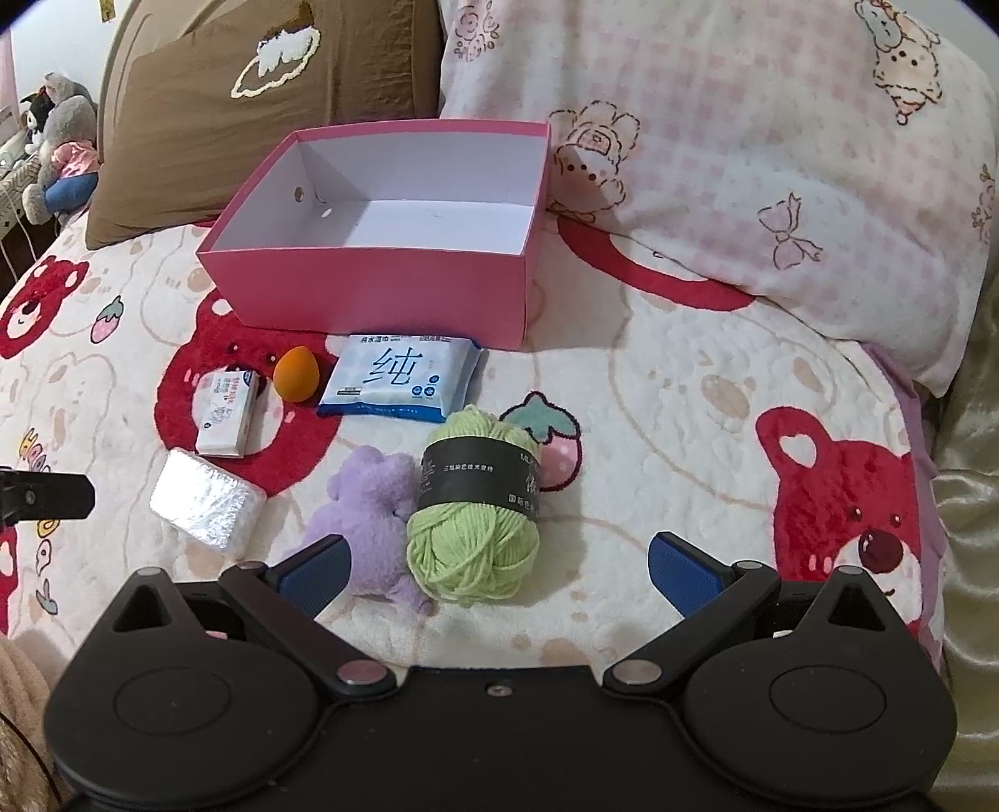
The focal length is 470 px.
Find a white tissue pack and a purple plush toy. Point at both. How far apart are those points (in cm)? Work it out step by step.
White tissue pack: pixel (226, 414), depth ≈ 34.0 cm
Purple plush toy: pixel (378, 500), depth ≈ 28.2 cm
Difference in the image plane ≈ 16.1 cm
Depth difference = 34.0 − 28.2 = 5.8 cm
Total distance = √(difference in the image plane² + depth difference²) = √(16.1² + 5.8²) = 17.1 cm
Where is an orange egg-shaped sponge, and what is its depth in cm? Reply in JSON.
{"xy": [297, 373], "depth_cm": 34.9}
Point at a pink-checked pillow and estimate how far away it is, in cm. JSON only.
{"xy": [750, 175], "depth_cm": 33.2}
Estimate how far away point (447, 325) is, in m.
0.362
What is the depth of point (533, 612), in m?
0.276
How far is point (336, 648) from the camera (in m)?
0.063
